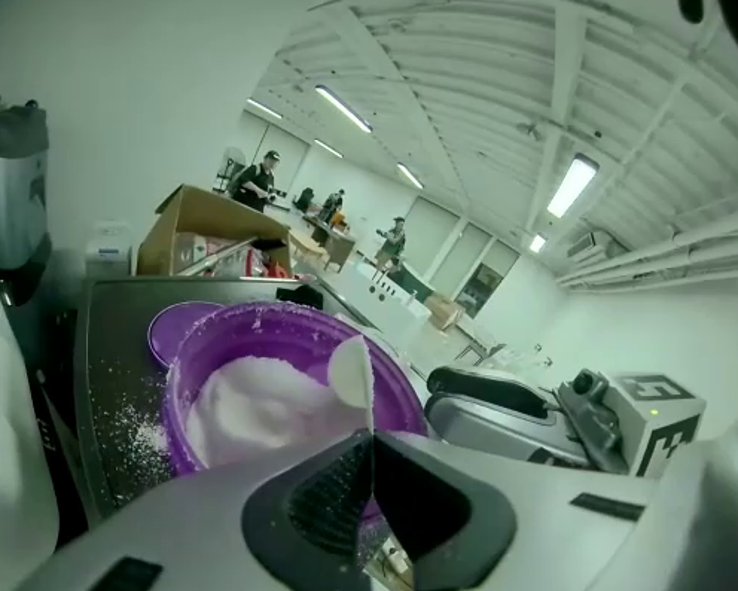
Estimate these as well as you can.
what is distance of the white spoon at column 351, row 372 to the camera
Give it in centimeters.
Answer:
It's about 12.7 cm away.
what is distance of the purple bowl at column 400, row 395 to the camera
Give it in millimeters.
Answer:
The purple bowl at column 400, row 395 sits about 176 mm away.
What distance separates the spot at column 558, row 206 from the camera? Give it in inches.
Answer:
I'd say 72.2 in.
